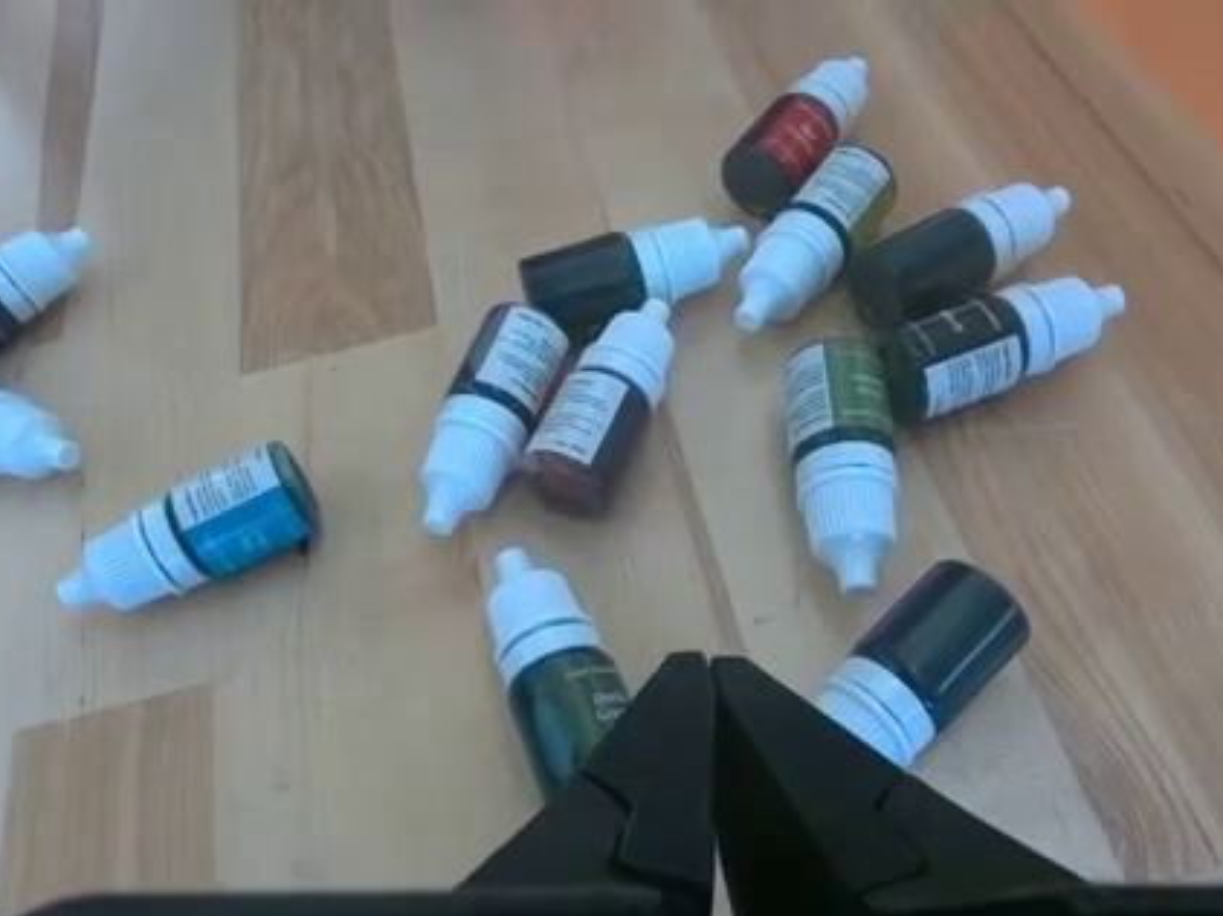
Sweeping the small vial at 239,511 farther from the dark vial at 946,636: fingers go on which side of the small vial at 239,511, left or right, in the camera view? -> Right.
Cropping steadily from the right border, which object starts losing pixels first: the small vial at 239,511 or the dark vial at 946,636? -> The dark vial.
